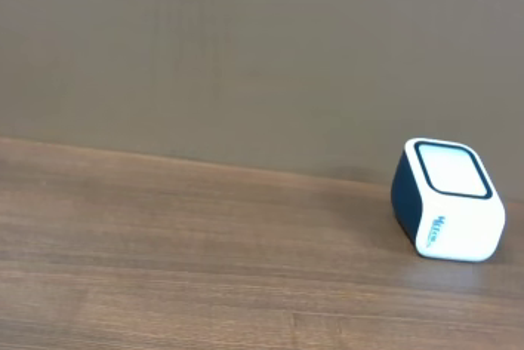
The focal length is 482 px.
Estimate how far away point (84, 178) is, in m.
0.53
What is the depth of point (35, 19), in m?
0.53
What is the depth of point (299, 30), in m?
0.54
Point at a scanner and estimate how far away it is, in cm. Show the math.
Position in the image: (447, 197)
Edges: (391, 194), (504, 206)
Apparent span = √((504 − 391)² + (206 − 194)²) = 114 px
True span ≈ 11.7 cm
Depth = focal length × true span / apparent span = 482 × 11.7 / 114 = 49.5 cm
